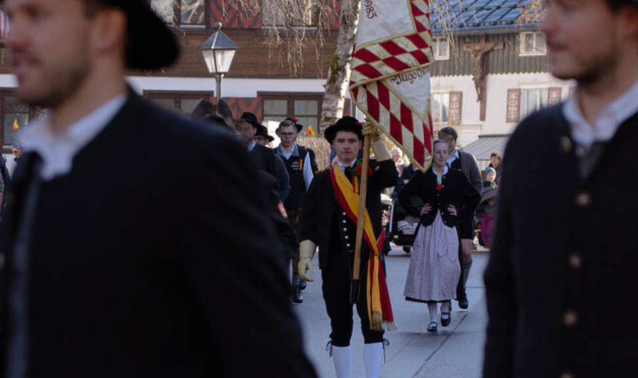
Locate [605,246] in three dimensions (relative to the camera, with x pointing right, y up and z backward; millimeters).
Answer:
(570, -114, -3214)

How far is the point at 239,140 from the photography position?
2.88 metres

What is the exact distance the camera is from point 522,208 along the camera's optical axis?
3430 millimetres

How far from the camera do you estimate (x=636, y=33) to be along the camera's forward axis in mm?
3405

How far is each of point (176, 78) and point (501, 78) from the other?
49.8ft

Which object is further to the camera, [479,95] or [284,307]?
[479,95]

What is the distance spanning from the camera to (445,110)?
60544mm

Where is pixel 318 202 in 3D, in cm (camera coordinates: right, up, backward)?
(-1, -9, -1112)

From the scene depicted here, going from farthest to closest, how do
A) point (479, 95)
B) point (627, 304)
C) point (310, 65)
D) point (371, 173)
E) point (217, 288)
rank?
point (479, 95)
point (310, 65)
point (371, 173)
point (627, 304)
point (217, 288)

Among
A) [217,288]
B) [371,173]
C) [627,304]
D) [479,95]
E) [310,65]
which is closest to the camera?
[217,288]

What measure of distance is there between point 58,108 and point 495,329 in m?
1.21

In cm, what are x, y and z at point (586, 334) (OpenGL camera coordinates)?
(53, -29, -322)

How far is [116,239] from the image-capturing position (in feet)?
8.72

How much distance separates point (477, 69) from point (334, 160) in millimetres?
46619

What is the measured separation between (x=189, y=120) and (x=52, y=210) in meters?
0.30

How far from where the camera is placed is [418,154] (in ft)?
38.3

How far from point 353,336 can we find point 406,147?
4773 mm

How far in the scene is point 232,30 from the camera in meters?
46.8

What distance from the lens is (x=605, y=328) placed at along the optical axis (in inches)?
126

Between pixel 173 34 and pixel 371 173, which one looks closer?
pixel 173 34

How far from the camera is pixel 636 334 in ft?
10.4

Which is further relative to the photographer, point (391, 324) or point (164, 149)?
point (391, 324)

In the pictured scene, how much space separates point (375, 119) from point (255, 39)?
35663mm
